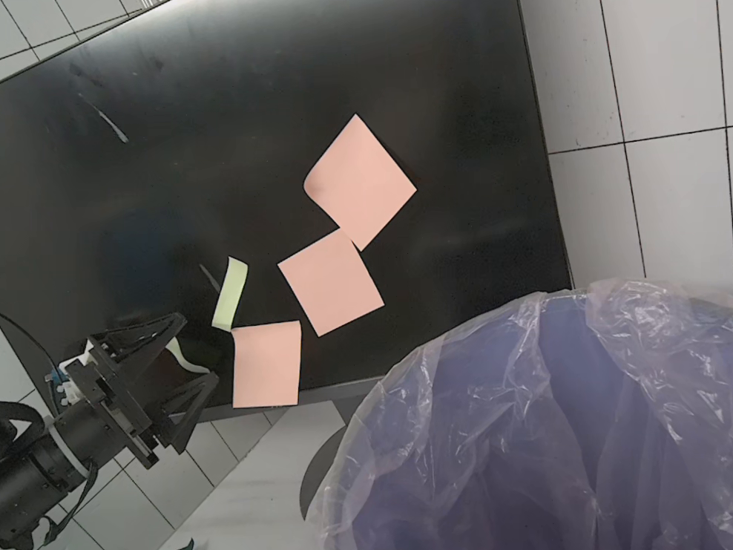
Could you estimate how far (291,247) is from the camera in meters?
0.466

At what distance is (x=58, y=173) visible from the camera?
503 mm

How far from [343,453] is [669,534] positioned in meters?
0.244

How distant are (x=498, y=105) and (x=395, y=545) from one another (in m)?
0.300

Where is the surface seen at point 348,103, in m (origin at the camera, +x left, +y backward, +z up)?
(0.014, -0.407, 0.127)

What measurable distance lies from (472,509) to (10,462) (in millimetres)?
340

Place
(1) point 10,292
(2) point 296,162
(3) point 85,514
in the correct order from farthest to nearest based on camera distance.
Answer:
(3) point 85,514 > (1) point 10,292 > (2) point 296,162

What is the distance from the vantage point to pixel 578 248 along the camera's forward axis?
0.528m

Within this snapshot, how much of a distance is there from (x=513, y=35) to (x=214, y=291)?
0.344 m

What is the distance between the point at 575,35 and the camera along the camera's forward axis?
0.427 metres

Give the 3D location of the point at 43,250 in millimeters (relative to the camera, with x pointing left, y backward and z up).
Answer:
(339, -544, 23)

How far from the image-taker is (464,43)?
0.372 m

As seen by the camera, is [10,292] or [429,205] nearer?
[429,205]

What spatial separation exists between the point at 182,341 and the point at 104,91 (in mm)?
233

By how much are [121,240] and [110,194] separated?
0.044 meters

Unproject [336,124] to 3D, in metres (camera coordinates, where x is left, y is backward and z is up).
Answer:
(0.024, -0.415, 0.114)

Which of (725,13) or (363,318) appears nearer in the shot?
(725,13)

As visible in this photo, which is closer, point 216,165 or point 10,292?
point 216,165

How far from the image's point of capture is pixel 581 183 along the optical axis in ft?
1.607

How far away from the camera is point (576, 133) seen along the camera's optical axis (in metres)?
0.468

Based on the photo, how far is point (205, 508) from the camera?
0.754 metres

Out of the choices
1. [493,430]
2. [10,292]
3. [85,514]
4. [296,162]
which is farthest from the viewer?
[85,514]

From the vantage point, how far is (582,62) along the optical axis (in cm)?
43.5
